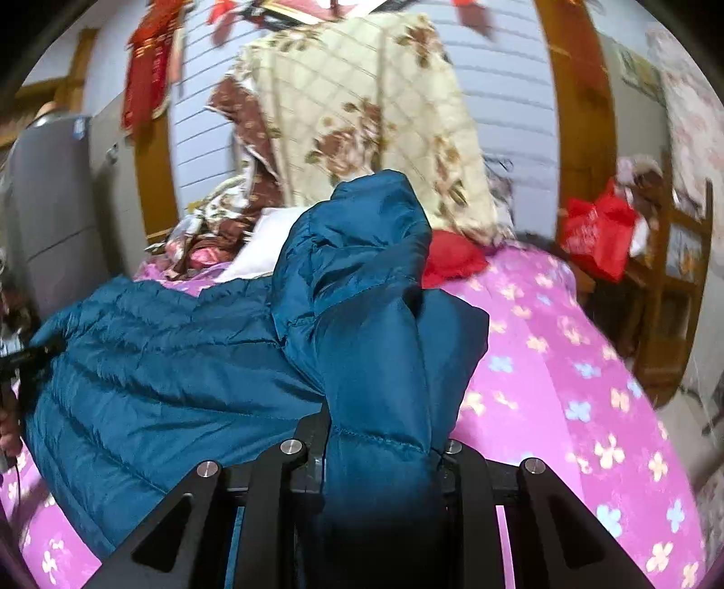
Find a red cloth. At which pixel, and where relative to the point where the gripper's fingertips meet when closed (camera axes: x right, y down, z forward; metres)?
(453, 263), offset (0.213, -0.177, 0.510)

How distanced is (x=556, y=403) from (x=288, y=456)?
1.084ft

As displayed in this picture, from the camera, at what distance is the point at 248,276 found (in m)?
0.722

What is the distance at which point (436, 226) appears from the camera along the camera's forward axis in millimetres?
781

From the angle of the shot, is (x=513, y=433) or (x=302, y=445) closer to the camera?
(x=302, y=445)

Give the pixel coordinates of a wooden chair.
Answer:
[670,295]

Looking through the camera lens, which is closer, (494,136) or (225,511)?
(225,511)

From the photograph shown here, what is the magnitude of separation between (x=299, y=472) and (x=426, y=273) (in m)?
0.590

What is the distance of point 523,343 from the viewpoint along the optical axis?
1.260 ft

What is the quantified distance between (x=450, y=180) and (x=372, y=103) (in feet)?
1.309

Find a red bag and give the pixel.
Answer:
(597, 231)

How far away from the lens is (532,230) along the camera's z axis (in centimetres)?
98.5

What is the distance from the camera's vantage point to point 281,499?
56 millimetres

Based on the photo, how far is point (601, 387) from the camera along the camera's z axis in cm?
27.7

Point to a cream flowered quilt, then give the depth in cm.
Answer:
[362, 113], 76.4 cm

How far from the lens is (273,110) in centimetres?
76.5

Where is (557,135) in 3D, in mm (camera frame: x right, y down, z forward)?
(796, -769, 749)

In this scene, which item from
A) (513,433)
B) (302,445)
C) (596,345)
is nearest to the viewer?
(302,445)

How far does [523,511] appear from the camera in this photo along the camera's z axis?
52 mm

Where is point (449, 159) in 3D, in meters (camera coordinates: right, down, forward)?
(0.255, -0.484, 0.704)

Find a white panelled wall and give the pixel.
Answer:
(512, 91)

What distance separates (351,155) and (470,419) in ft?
2.959
